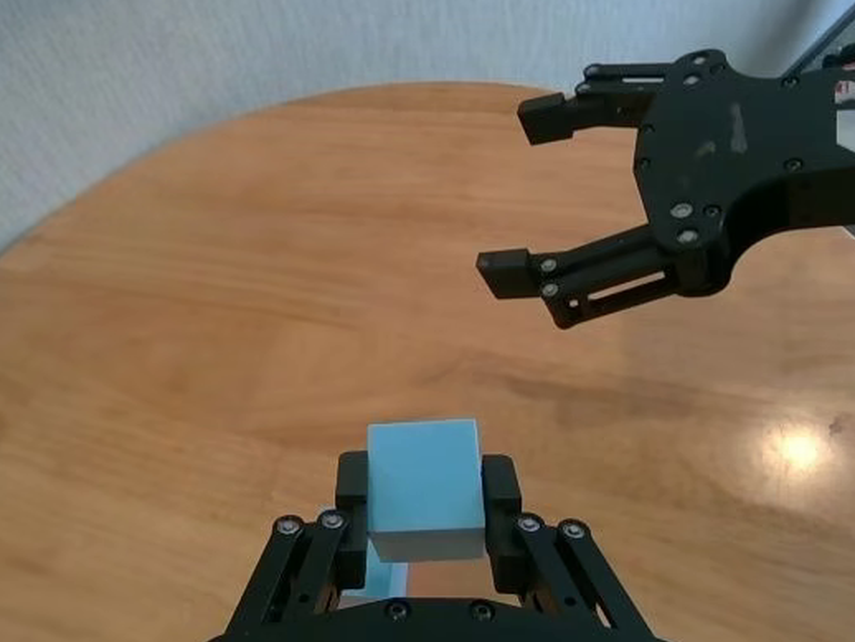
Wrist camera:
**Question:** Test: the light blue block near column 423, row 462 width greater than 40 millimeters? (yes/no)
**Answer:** no

